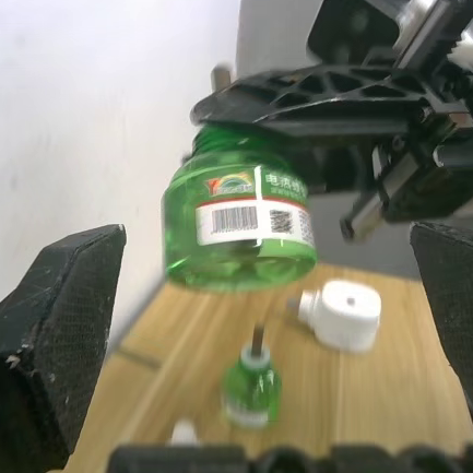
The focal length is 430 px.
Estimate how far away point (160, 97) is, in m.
0.425
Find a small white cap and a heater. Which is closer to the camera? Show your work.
Small white cap: pixel (181, 429), depth ≈ 28.0 cm
Heater: pixel (341, 315), depth ≈ 38.2 cm
Comparison: 28.0 < 38.2
Closer: small white cap
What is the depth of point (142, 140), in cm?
40.0
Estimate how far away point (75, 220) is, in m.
0.308
